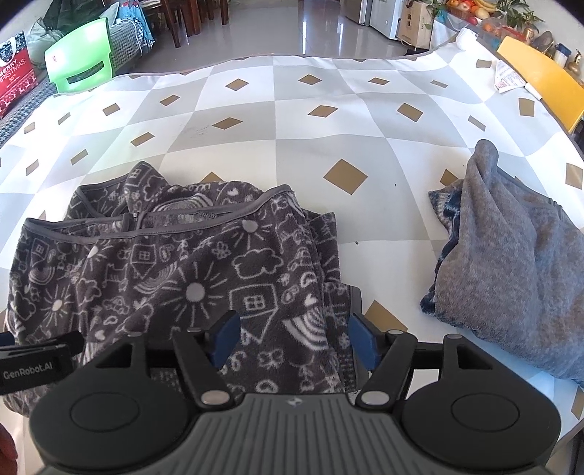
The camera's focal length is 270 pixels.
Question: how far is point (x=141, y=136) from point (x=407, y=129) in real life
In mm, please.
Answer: The distance is about 493 millimetres.

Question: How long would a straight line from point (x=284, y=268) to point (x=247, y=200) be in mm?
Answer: I get 99 millimetres.

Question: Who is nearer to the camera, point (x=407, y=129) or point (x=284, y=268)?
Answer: Point (x=284, y=268), by the look of it.

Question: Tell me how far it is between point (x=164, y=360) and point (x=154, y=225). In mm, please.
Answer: I'd say 216 millimetres.

